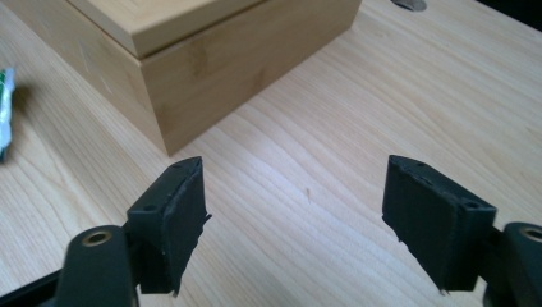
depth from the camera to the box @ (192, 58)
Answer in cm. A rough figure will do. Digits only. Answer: 14
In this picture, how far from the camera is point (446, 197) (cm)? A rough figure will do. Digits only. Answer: 7
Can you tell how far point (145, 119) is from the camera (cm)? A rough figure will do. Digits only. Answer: 16
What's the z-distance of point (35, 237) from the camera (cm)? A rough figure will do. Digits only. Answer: 14
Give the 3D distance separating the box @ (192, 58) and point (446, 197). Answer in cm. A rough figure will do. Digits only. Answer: 12
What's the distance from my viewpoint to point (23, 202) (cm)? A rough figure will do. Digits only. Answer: 15
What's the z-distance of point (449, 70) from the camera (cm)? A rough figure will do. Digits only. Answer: 27
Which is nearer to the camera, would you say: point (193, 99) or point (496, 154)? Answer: point (193, 99)
